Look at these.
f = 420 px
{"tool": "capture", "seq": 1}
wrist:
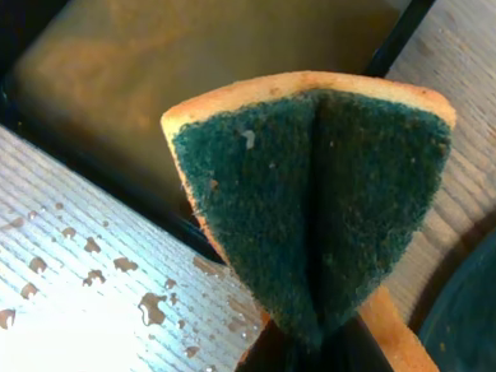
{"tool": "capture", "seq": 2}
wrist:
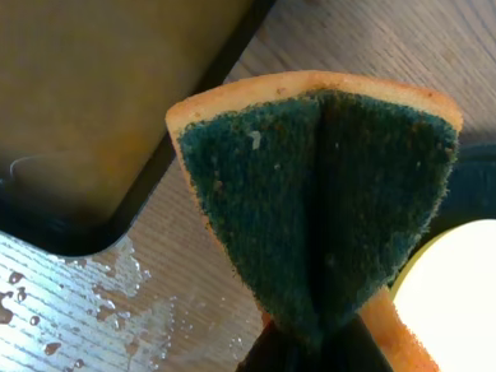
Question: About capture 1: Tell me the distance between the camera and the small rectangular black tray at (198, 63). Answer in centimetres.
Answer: 27.1 centimeters

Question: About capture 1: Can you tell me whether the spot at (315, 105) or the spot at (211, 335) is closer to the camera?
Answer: The spot at (315, 105)

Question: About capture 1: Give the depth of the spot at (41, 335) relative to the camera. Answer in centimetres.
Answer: 26.2 centimeters

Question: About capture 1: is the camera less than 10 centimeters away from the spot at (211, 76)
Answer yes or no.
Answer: No

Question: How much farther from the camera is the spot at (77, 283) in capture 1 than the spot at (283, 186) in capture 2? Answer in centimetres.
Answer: 18.4 centimeters

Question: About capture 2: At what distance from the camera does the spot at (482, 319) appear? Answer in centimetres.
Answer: 33.2 centimeters

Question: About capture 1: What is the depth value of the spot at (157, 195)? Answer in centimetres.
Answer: 26.7 centimeters

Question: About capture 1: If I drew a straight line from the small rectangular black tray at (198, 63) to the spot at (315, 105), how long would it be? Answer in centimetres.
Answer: 21.3 centimeters

